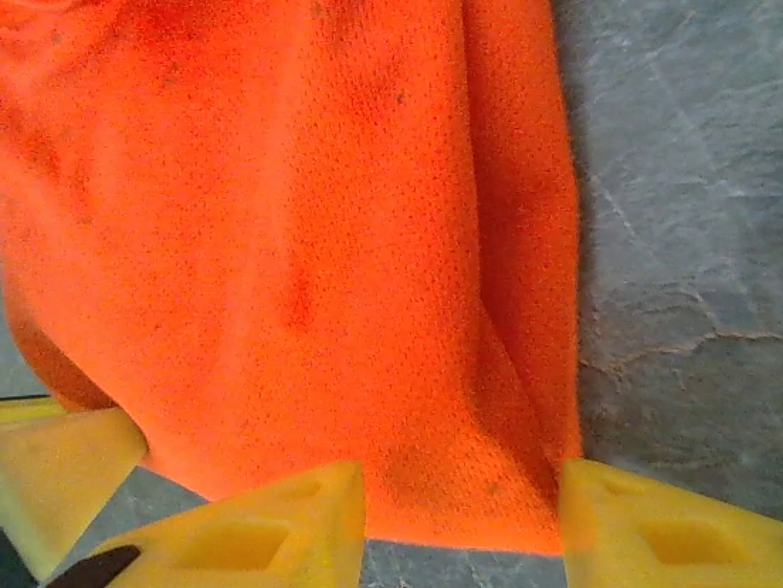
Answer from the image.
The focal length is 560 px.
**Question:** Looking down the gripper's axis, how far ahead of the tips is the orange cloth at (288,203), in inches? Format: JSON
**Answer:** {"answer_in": 1.7}

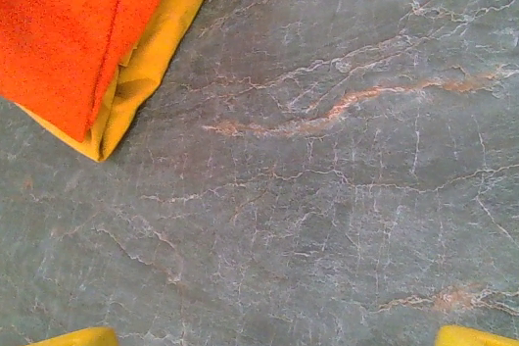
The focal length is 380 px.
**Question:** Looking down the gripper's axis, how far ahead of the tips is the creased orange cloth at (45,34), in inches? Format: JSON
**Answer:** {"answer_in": 7.9}

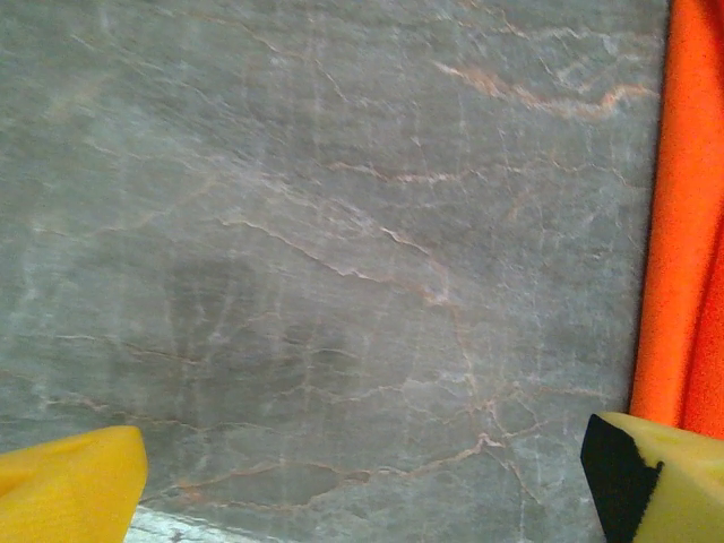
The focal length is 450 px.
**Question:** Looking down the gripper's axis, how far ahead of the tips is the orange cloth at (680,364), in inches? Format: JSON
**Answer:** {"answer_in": 4.4}

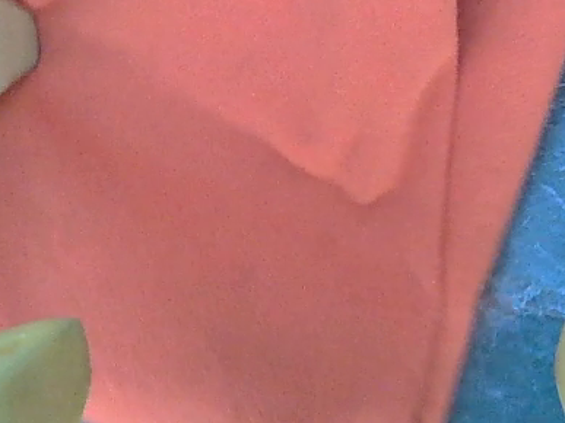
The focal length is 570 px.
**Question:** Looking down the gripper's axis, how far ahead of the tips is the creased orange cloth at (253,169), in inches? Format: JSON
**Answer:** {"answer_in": 2.7}

